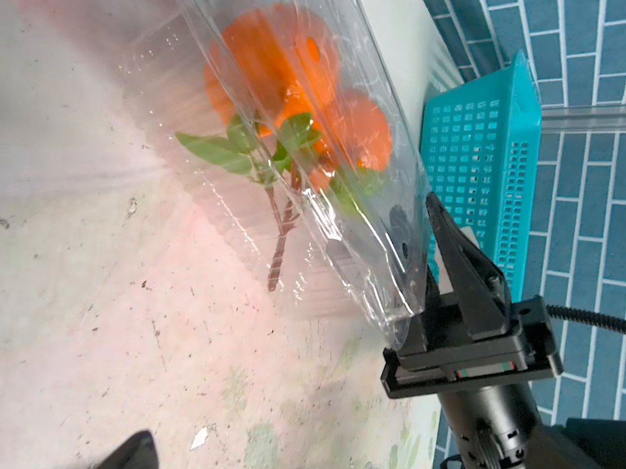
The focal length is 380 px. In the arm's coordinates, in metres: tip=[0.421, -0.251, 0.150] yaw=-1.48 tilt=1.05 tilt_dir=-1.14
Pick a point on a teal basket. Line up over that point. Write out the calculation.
Teal basket: pixel (484, 119)
Where the gripper would land: (79, 313)
Error right in the picture ≈ 0.359 m
Error up in the picture ≈ 0.092 m
Picture right, in the arm's axes = (cos(yaw), sin(yaw)) = (cos(-1.48), sin(-1.48)) = (0.091, -0.996)
Picture up, in the arm's axes = (-sin(yaw), cos(yaw)) = (0.996, 0.091)
Move = error right · picture right + error up · picture up = 0.359 · (0.091, -0.996) + 0.092 · (0.996, 0.091) = (0.124, -0.349) m
Target = tip + move = (0.421, -0.251) + (0.124, -0.349) = (0.545, -0.600) m
Distance to move = √(0.124² + (-0.349)²) = 0.370 m
Lined up already (within 0.02 m)? 0.370 ≥ 0.02, so no
